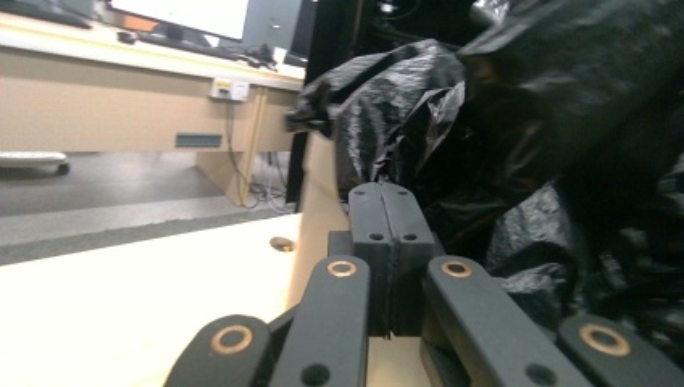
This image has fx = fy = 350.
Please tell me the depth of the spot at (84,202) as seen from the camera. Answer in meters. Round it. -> 1.57 m
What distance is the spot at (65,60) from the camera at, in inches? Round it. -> 46 in
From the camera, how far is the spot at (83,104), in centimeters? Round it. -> 126 cm
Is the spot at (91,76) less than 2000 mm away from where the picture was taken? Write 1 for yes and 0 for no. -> 1
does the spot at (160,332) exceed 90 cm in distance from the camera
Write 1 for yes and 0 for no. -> 0
